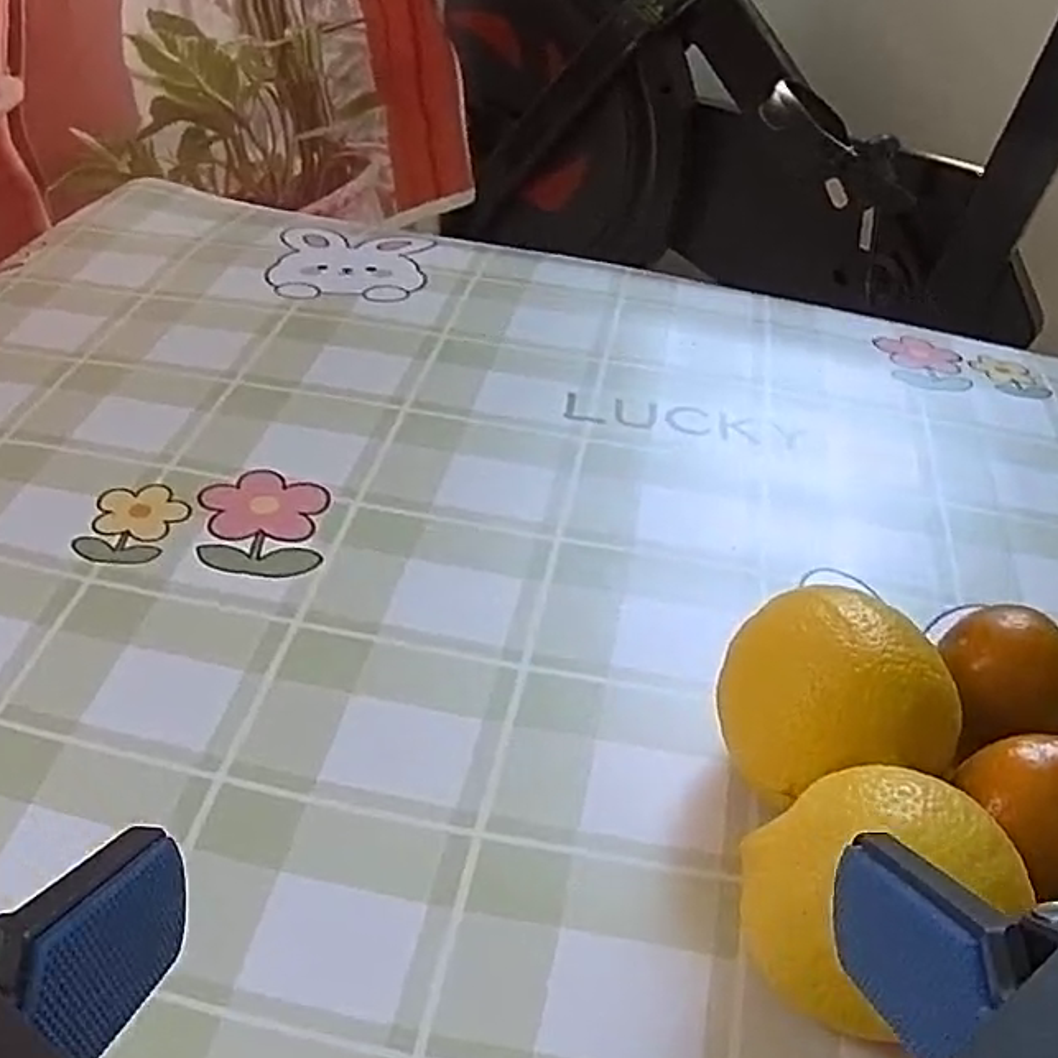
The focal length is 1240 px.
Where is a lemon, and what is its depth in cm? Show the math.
Position in the image: (828, 677)
Edges: (716, 703), (947, 668)
Span in pixels = √((947 − 716)² + (703 − 668)²) = 234 px
Physical span ≈ 5.5 cm
Depth = focal length × physical span ÷ span in pixels = 1240 × 5.5 ÷ 234 = 29.1 cm
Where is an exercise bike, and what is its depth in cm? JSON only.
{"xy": [591, 0], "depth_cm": 116.4}
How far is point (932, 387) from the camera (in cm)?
49.0
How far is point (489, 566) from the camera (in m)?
0.37
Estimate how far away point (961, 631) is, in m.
0.31
